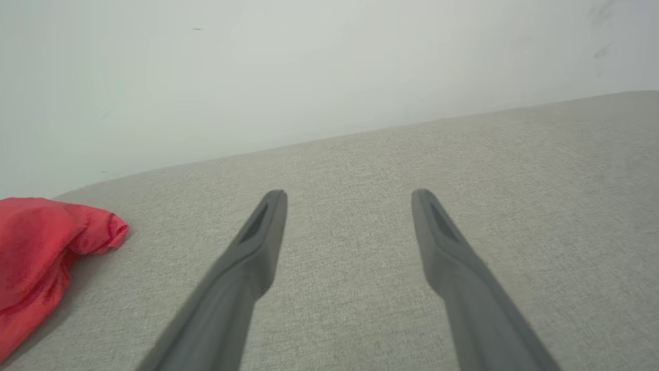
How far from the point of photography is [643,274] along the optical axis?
0.650 feet

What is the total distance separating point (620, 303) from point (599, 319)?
0.02 metres

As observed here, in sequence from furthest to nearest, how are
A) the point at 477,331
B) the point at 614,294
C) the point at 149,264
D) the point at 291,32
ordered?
the point at 291,32 → the point at 149,264 → the point at 614,294 → the point at 477,331

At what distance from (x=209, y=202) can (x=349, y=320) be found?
0.720 ft

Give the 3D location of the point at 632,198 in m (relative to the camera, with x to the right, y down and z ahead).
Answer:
(0.276, 0.012, 0.257)

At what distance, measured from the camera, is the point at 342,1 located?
1.819 ft

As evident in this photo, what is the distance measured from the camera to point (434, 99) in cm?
67.4

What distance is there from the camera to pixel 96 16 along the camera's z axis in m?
0.53

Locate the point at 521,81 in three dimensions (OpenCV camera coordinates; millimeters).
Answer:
(438, -239, 676)

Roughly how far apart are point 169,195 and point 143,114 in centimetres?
31.6

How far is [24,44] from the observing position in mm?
536

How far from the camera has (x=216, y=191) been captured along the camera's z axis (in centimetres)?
38.2

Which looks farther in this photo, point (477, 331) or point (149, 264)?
point (149, 264)

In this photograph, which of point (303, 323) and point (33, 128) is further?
point (33, 128)

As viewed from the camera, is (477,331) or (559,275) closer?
(477,331)

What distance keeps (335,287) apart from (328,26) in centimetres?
50.0

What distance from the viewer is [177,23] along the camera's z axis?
547 millimetres

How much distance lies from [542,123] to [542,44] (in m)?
0.36

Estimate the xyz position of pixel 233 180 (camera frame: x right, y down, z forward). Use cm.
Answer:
(-11.7, -0.7, 40.0)

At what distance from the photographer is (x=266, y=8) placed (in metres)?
0.55

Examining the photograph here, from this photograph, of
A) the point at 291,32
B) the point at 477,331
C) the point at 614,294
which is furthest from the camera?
the point at 291,32

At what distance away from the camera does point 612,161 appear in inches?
12.03

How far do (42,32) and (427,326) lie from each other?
718mm
